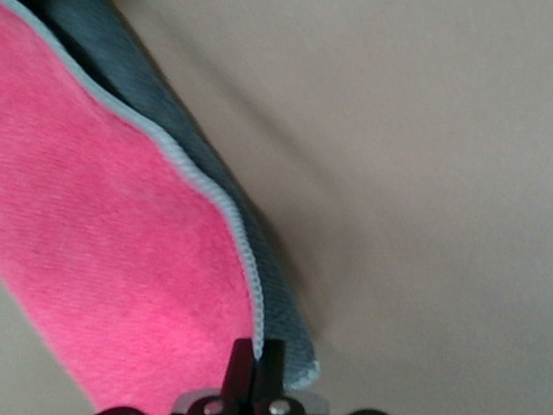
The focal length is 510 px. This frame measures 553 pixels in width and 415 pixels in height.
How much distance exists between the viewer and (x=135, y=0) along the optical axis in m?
0.165

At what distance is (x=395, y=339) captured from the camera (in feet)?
0.590

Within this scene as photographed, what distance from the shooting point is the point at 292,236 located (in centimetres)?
17.8

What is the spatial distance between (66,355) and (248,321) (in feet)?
0.246

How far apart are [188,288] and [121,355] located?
3.9 centimetres

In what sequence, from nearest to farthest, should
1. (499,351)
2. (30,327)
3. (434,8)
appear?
1. (434,8)
2. (499,351)
3. (30,327)

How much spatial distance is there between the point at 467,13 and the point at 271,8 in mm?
60

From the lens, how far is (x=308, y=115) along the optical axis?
0.540 ft

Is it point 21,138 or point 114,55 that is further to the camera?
point 21,138

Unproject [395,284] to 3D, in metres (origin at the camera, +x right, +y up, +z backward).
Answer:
(0.041, -0.027, -0.175)

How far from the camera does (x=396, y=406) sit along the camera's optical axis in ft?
0.612

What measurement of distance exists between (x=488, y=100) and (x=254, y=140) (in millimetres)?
75

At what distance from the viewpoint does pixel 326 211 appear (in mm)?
172

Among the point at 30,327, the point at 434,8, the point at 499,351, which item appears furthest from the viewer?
the point at 30,327

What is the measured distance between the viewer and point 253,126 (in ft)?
0.555

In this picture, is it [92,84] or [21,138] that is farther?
[21,138]

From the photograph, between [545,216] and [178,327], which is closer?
[545,216]

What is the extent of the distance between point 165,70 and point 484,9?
10.3 cm

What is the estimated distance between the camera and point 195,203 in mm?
168

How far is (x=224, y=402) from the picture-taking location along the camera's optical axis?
0.122m

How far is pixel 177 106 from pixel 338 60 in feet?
0.179

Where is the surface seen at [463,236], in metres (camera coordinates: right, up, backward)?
(0.062, -0.009, -0.165)

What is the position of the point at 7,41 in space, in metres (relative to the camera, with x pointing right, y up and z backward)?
(-0.090, 0.056, -0.169)
